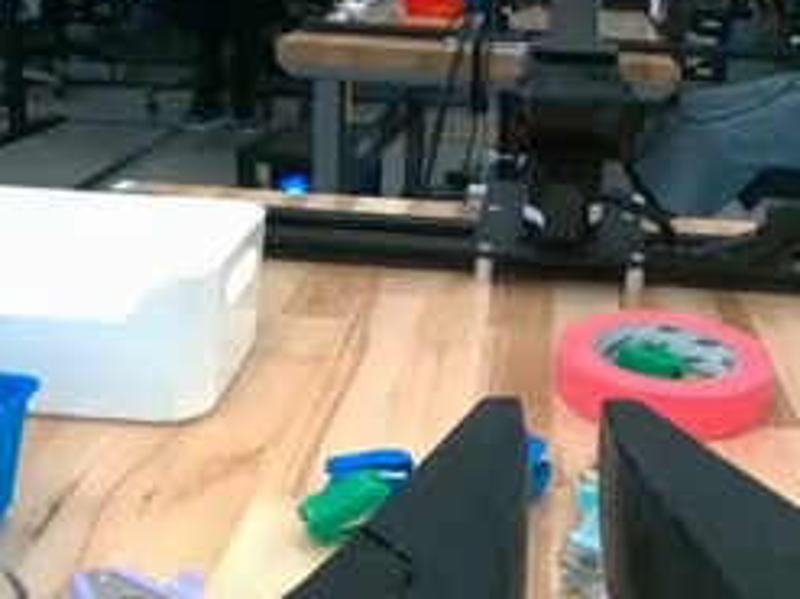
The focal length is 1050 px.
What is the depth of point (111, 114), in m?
4.64
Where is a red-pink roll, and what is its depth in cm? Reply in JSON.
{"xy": [717, 406], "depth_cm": 53.1}
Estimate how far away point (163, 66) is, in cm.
454.7
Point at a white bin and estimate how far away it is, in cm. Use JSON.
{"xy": [108, 325], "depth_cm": 50.1}
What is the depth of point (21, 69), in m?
4.31
